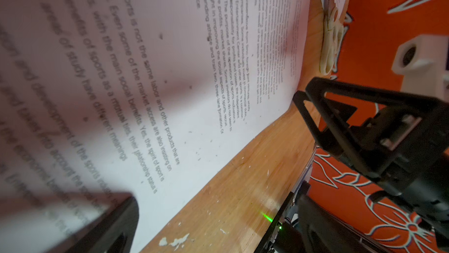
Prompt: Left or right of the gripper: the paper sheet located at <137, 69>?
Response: left

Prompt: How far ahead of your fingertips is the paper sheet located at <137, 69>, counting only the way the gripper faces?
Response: 1.4 cm

